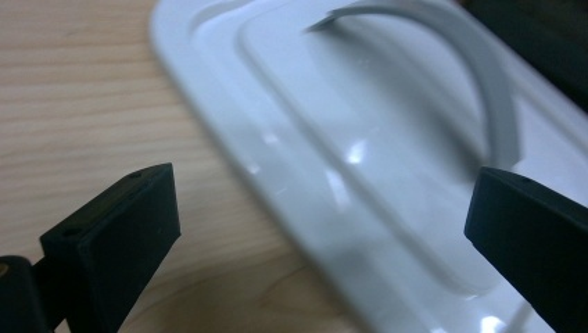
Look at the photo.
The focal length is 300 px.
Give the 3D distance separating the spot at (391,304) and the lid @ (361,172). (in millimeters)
58 millimetres

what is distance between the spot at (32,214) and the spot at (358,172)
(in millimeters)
135 millimetres

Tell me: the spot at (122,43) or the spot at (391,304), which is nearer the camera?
the spot at (391,304)

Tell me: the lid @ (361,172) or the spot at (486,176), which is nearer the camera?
the spot at (486,176)

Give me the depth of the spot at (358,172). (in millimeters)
143 millimetres

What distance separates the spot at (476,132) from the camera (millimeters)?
164 millimetres

